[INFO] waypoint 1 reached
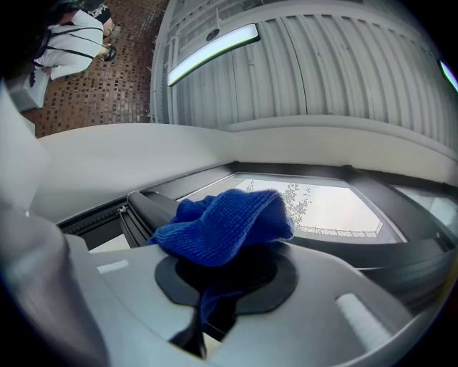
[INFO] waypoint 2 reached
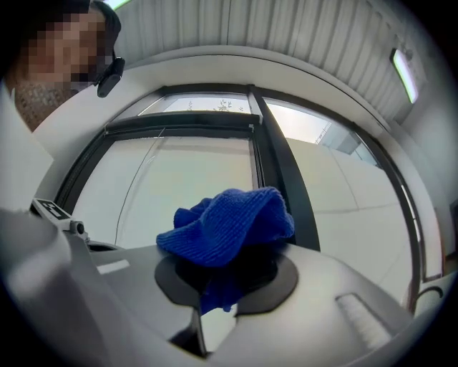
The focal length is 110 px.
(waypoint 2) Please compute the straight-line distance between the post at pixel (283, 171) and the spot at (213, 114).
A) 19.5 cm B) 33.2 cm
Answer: B
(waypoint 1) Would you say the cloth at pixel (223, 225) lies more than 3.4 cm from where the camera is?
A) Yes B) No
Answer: A
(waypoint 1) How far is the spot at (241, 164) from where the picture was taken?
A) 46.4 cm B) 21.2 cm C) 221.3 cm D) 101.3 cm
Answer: D
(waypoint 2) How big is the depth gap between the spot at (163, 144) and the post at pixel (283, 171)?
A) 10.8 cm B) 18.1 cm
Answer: B
